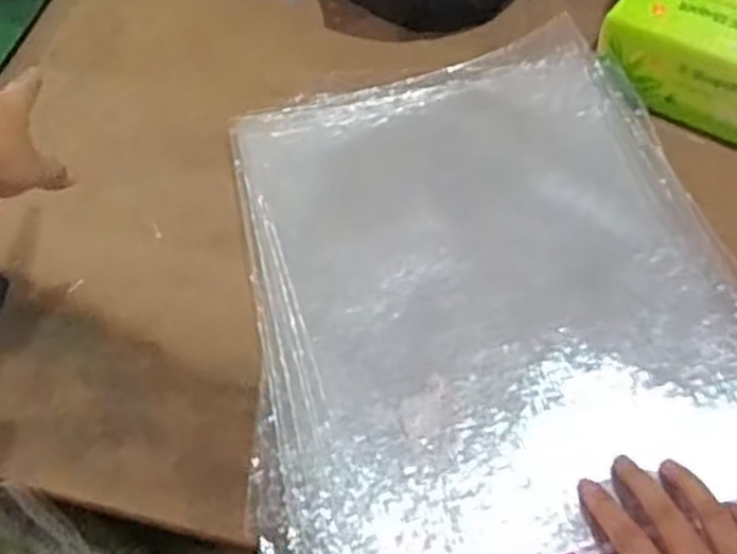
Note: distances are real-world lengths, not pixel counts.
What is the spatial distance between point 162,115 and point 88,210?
0.356ft

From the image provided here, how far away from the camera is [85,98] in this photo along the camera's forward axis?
0.689 metres

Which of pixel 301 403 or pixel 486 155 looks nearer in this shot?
pixel 301 403

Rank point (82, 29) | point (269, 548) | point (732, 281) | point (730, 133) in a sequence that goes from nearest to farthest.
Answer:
point (269, 548)
point (732, 281)
point (730, 133)
point (82, 29)

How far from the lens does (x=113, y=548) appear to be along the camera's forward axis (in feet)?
2.065

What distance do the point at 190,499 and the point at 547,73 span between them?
417 mm

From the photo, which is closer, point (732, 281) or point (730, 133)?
point (732, 281)

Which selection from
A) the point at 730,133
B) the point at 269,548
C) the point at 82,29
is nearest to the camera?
the point at 269,548

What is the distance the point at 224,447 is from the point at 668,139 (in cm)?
41.1

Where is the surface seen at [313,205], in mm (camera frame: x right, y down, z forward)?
(-43, -56, 608)

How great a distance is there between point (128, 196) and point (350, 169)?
0.590ft

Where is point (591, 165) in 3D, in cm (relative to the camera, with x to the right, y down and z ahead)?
(16.7, -8.8, 62.1)

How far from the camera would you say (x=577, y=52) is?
0.653m

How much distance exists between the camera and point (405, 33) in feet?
2.344

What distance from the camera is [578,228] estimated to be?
0.599m

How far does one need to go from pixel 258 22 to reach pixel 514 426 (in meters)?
0.432

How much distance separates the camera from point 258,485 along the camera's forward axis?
1.727 feet

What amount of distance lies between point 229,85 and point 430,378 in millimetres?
317

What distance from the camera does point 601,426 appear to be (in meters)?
0.532

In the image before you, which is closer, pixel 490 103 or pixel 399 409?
pixel 399 409

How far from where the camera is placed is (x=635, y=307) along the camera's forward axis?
0.563m

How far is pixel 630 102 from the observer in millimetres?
631

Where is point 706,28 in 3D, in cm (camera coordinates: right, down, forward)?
(24.6, -18.4, 58.9)
